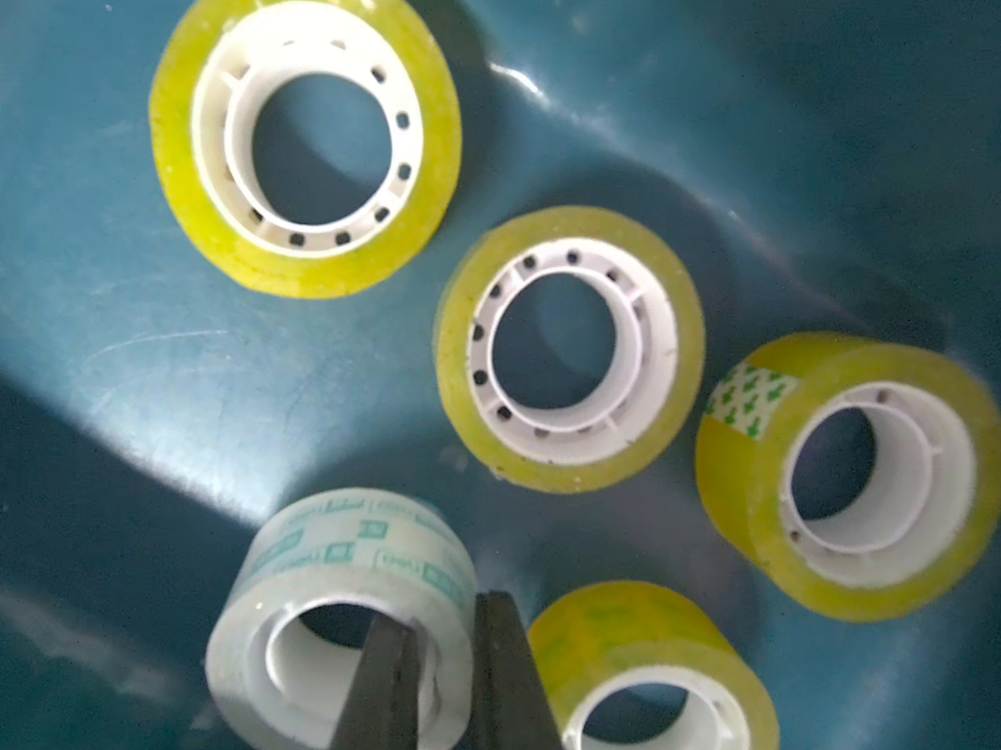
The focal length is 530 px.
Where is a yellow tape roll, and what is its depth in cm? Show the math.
Pixel: (863, 565)
Edge pixels: (825, 614), (875, 341)
Apparent size = sqrt((875 - 825)^2 + (614 - 341)^2) = 278 px
True size: about 4.7 cm
Distance = focal length * true size / apparent size = 530 * 4.7 / 278 = 9.0 cm
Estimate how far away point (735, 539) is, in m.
0.101
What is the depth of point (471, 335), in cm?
9.0
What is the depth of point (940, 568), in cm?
9.5
